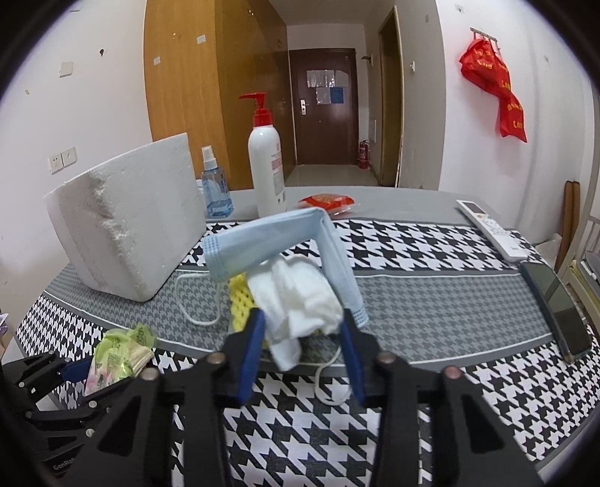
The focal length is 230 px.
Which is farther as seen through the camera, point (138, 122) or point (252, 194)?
point (138, 122)

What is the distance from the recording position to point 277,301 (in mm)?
134

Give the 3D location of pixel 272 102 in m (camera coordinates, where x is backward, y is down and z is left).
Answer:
(-2.095, -1.667, 0.306)

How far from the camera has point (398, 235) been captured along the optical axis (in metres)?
0.301

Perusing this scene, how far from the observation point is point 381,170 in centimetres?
257.8

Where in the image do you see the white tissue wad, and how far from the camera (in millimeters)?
(300, 311), 132 millimeters

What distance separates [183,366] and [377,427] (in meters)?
0.157

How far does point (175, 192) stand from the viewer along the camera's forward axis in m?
0.259

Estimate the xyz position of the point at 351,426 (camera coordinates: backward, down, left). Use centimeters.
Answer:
(-11.7, 11.2, -3.3)

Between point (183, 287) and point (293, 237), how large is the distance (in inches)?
6.50

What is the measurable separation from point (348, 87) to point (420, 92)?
2.290 meters

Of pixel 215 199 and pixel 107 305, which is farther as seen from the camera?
pixel 215 199

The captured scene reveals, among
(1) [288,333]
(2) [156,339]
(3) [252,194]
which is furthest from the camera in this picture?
(3) [252,194]

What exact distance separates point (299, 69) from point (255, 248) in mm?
3899

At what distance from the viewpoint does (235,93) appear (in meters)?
1.248

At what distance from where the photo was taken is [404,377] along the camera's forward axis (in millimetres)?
63

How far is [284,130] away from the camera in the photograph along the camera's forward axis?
2.734 m

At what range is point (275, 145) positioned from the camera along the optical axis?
0.303 meters
